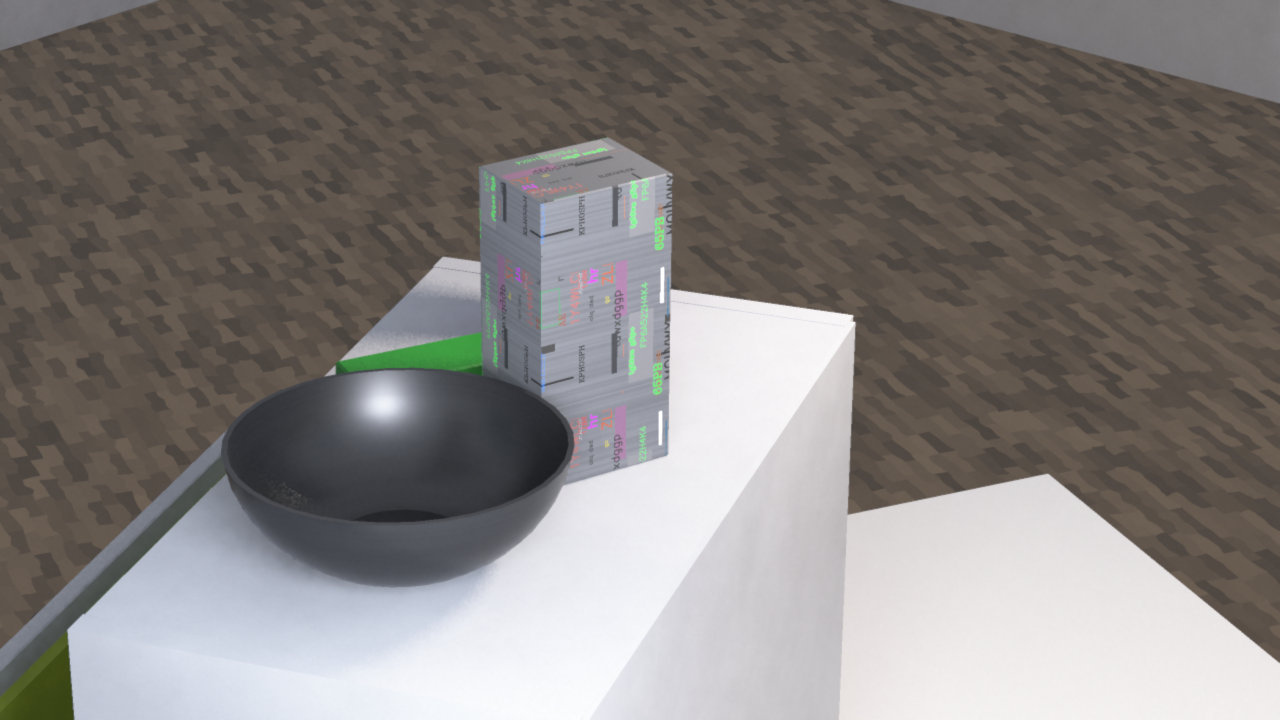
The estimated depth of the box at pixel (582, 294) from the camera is 5.4 feet.
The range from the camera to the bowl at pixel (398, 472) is 5.4 feet.
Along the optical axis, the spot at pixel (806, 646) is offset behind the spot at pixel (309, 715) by 1.2 feet.
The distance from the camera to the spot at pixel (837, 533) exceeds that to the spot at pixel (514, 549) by 1.0 feet.
